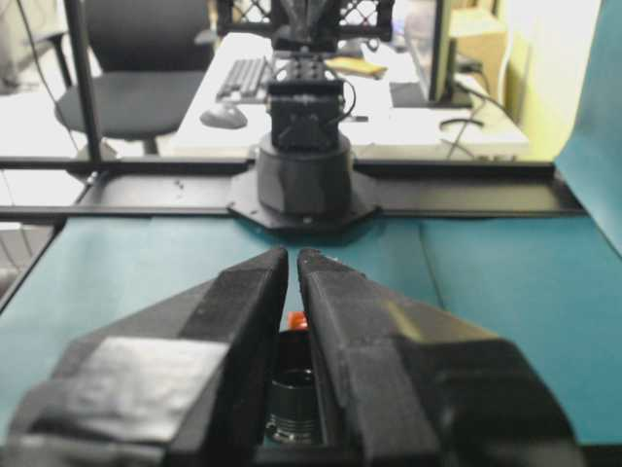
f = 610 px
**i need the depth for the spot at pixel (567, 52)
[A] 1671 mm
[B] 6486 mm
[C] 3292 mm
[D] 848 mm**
A

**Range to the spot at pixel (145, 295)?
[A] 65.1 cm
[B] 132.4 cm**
A

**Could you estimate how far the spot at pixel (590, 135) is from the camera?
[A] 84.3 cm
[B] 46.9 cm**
A

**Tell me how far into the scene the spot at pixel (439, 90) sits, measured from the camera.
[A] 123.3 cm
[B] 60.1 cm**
A

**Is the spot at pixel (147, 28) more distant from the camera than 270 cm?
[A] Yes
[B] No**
B

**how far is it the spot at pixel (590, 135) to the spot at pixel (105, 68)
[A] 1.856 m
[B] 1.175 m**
A

